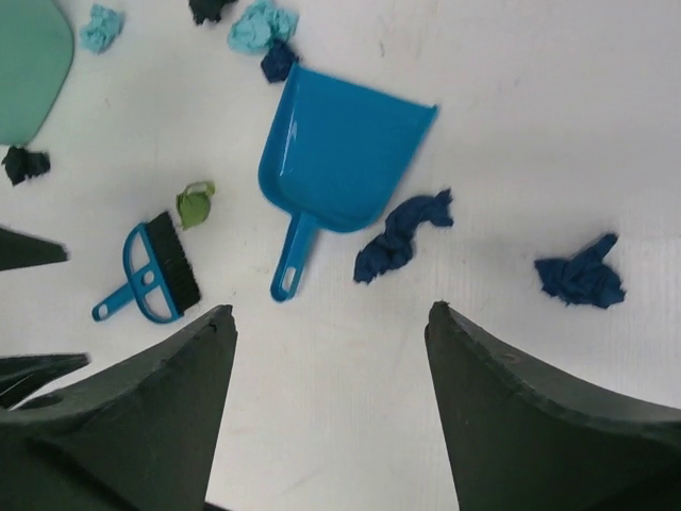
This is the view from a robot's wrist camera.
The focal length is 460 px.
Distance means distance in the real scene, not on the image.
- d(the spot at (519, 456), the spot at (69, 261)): 57.2 centimetres.
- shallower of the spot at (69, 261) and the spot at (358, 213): The spot at (358, 213).
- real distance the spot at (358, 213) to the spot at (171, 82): 24.1 centimetres.
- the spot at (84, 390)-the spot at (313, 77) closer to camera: The spot at (84, 390).
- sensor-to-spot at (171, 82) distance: 44.6 centimetres.
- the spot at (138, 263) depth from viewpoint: 47.9 centimetres.
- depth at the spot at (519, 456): 7.5 centimetres.
